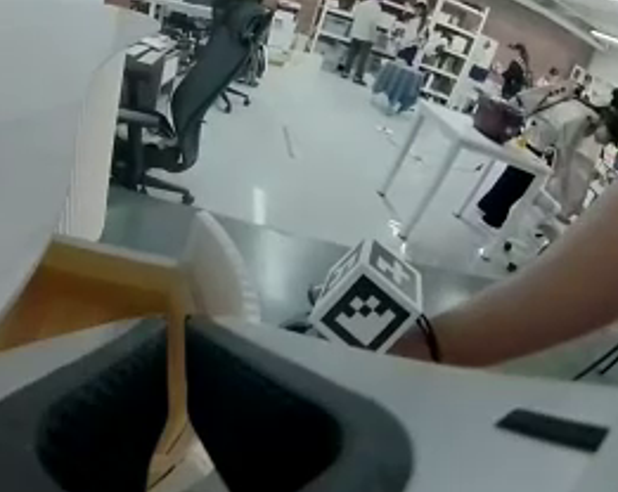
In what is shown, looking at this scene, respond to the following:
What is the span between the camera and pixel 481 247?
2.888 m

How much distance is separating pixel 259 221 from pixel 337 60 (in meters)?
3.593

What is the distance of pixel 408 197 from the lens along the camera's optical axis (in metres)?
2.947

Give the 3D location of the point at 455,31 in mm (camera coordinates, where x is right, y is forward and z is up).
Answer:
(2299, 4714, 2832)

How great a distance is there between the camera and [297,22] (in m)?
4.276

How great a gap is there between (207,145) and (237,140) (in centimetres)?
30.7

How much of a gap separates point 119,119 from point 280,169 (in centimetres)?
154.9

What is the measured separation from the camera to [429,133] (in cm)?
429.1

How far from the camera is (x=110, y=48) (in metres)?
0.478

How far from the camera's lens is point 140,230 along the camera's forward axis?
1.256m

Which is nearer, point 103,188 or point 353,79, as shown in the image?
point 103,188

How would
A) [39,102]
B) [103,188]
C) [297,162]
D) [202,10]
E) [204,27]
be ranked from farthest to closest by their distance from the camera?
[204,27], [202,10], [297,162], [103,188], [39,102]

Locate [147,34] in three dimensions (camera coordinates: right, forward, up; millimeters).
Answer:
(-330, 633, 463)

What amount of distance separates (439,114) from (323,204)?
3.032 ft

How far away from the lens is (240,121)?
9.532 ft

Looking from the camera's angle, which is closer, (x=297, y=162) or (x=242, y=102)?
(x=297, y=162)

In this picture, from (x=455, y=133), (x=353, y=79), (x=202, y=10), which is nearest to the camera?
(x=455, y=133)

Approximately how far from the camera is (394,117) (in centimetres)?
445.2

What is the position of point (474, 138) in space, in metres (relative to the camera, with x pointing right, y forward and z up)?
(0.979, 2.082, 0.562)

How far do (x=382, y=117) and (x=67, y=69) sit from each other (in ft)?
14.176

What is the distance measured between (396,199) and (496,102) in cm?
103.6

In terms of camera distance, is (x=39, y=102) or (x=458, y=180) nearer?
(x=39, y=102)

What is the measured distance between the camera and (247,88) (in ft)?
11.798
